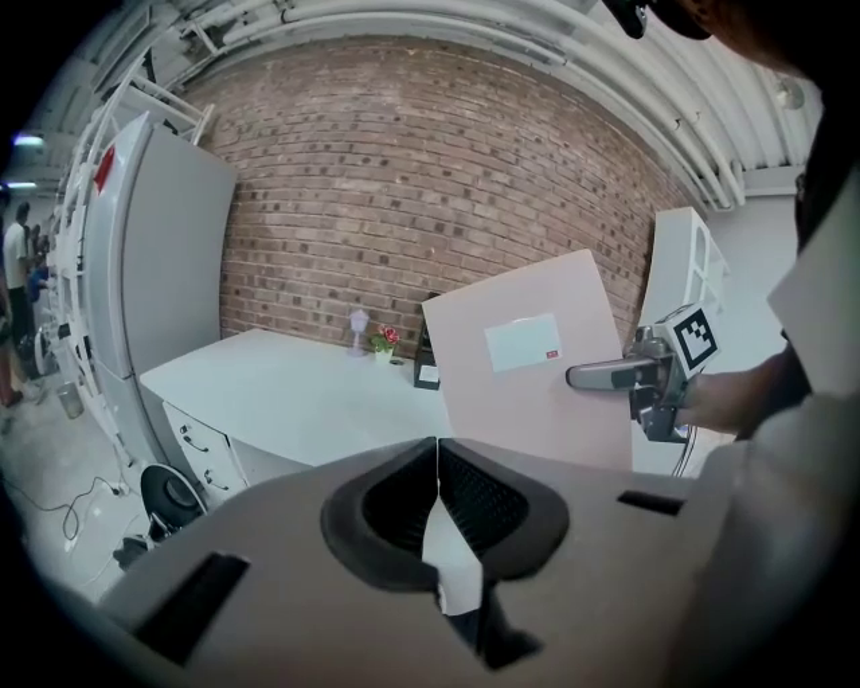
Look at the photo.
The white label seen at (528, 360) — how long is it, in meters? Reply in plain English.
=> Tip to tip, the white label seen at (528, 360) measures about 0.090 meters.
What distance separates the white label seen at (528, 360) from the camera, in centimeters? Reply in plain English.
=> The camera is separated from the white label seen at (528, 360) by 23.4 centimeters.
